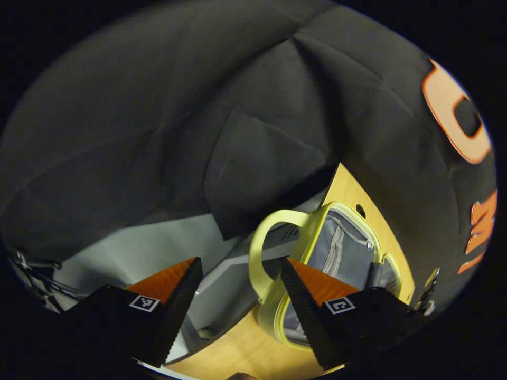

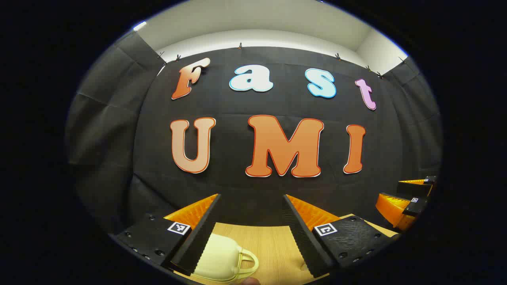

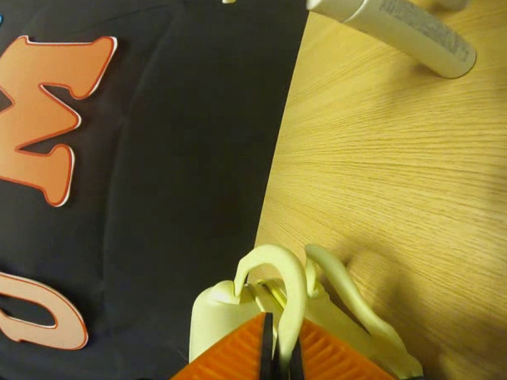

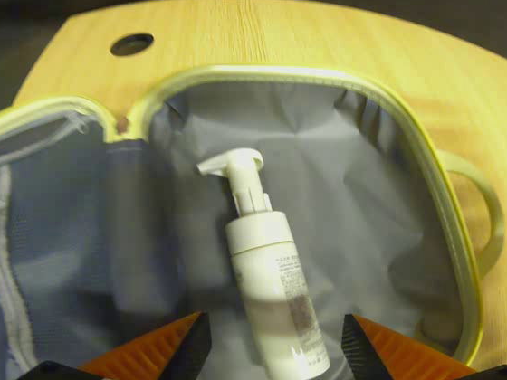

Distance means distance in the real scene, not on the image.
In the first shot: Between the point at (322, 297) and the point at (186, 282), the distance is 0.09 m.
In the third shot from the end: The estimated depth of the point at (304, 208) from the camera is 0.11 m.
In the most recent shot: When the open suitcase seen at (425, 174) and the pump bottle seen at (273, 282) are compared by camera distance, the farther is the open suitcase.
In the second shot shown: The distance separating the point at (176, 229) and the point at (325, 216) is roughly 0.12 m.
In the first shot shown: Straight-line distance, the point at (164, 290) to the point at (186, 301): 0.02 m.
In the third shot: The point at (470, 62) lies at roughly 0.12 m from the camera.
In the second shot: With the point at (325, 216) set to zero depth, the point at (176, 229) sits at -0.03 m.
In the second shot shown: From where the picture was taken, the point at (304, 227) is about 0.07 m away.
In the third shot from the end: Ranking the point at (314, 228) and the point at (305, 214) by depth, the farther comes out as the point at (305, 214).
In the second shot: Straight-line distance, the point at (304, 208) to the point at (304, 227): 0.04 m.
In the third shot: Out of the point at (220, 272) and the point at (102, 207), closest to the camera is the point at (102, 207).
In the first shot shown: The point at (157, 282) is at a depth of 0.09 m.
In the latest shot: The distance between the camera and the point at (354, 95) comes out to 0.24 m.
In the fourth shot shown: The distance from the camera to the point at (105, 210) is 0.16 m.
